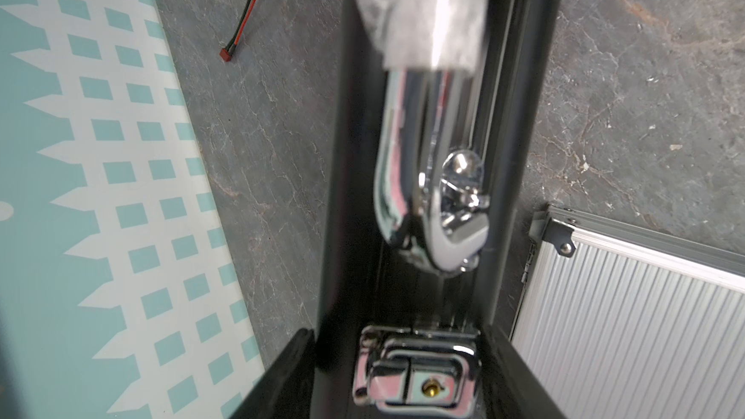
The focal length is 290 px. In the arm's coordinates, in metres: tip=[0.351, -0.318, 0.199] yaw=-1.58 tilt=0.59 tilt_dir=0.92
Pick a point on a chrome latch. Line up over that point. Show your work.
Chrome latch: at (418, 367)
Spot straight below the gripper: (399, 344)
Offset right in the picture ~ 0.011 m
Offset up in the picture ~ 0.003 m
Picture right, in the arm's axes = (cos(yaw), sin(yaw)) = (cos(-1.58), sin(-1.58)) = (-0.009, -1.000)
Picture up, in the arm's axes = (-sin(yaw), cos(yaw)) = (1.000, -0.009)
Move = offset right * picture right + offset up * picture up = 0.011 * (-0.009, -1.000) + 0.003 * (1.000, -0.009) = (0.003, -0.011) m
Target = tip + move = (0.351, -0.318) + (0.003, -0.011) = (0.354, -0.329) m
Distance to move = sqrt(0.003**2 + (-0.011)**2) = 0.011 m
Lined up to begin with (within 0.02 m)? 0.011 < 0.02, so yes
